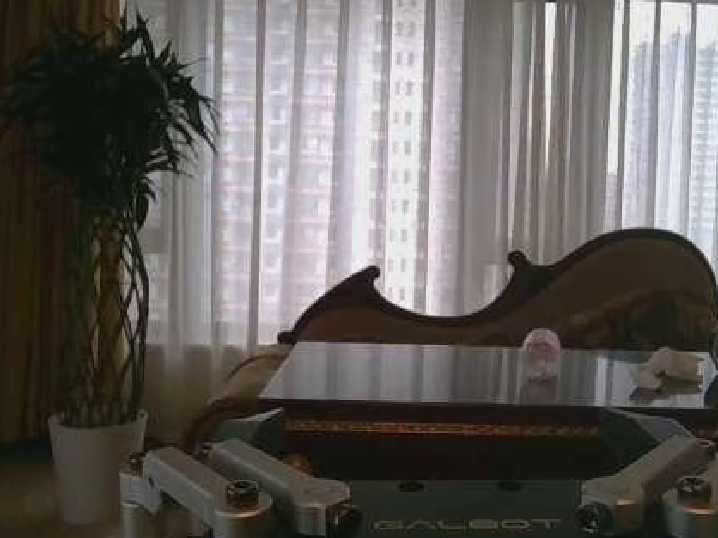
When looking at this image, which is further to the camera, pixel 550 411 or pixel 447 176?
pixel 447 176

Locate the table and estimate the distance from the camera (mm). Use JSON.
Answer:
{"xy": [579, 404], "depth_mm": 883}

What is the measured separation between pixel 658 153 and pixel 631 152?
0.439 ft

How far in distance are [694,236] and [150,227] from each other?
250.1 centimetres

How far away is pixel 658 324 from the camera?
2.251 meters

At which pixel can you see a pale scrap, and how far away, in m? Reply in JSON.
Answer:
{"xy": [540, 351], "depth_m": 1.139}

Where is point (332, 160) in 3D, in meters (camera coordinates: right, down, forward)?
(-0.118, -0.489, 3.083)

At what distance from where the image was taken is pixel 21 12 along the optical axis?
2876 mm

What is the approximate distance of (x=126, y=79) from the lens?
2.222 m

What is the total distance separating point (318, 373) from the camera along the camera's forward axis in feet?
3.395

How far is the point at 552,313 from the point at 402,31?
1.463m

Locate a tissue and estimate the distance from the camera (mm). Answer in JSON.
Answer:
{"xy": [670, 365], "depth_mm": 1084}

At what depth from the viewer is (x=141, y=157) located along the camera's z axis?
7.799 feet

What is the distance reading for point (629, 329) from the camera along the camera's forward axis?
89.17 inches

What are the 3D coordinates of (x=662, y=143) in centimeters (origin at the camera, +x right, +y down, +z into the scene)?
(143.0, -59.3, 309.5)

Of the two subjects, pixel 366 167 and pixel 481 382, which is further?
pixel 366 167

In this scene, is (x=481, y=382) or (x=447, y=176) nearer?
(x=481, y=382)

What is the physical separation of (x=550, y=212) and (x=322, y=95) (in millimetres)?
1175

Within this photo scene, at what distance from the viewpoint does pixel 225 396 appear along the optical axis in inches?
66.22

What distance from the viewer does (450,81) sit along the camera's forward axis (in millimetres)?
3062
